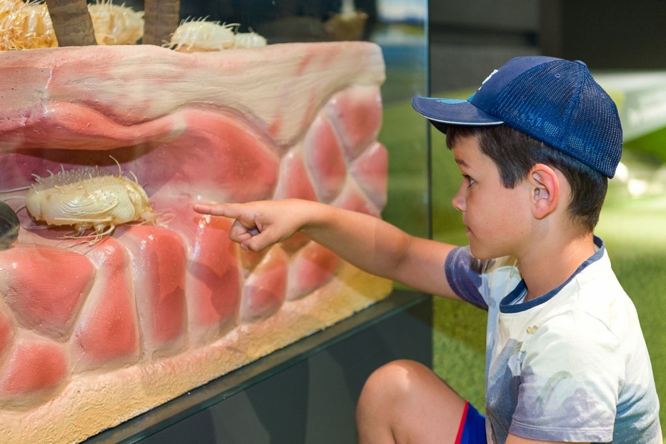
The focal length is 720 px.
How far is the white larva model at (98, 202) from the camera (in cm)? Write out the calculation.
Edges: (30, 215), (147, 194)
True size ≈ 15.9 cm
Apparent size = √((147 − 30)² + (215 − 194)²) = 119 px
Distance = focal length × true size ÷ apparent size = 720 × 15.9 ÷ 119 = 96.2 cm
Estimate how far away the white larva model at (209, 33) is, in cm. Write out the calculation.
Edges: (164, 45), (266, 42)
True size ≈ 15.8 cm
Apparent size = √((266 − 164)² + (45 − 42)²) = 102 px
Distance = focal length × true size ÷ apparent size = 720 × 15.8 ÷ 102 = 111.5 cm
